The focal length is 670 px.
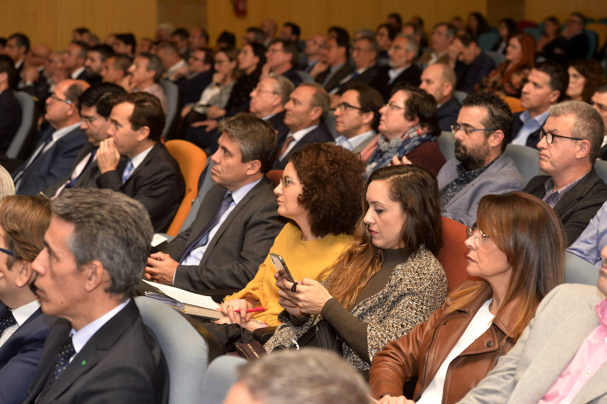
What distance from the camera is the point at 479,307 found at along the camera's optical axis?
1956 mm

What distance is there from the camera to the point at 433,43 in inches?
363

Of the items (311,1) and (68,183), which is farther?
(311,1)

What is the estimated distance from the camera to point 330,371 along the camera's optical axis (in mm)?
916

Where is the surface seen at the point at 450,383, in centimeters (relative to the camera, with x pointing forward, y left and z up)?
(183, -40, -49)

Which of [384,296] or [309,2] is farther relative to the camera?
[309,2]

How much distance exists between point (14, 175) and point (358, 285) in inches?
133

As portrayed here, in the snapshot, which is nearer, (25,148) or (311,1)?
(25,148)

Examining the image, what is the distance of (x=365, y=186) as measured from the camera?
244 centimetres

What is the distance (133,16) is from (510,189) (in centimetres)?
1016

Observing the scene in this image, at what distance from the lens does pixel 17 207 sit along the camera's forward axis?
1.89m

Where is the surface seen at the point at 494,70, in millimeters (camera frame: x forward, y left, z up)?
(7187, -2053, 1416)

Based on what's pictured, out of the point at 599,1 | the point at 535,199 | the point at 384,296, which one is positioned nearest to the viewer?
the point at 535,199

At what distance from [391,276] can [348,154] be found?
642mm

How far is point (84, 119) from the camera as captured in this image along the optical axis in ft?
14.3

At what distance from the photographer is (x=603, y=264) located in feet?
4.85

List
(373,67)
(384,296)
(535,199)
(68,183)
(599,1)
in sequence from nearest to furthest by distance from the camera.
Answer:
(535,199), (384,296), (68,183), (373,67), (599,1)

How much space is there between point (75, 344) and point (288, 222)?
51.6 inches

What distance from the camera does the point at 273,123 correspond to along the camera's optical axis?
510 cm

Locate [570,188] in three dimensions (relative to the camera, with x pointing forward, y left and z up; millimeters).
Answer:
(2855, -1140, 58)

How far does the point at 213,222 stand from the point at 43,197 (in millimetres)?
1306

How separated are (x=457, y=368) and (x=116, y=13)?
1132 cm

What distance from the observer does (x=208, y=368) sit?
4.64ft
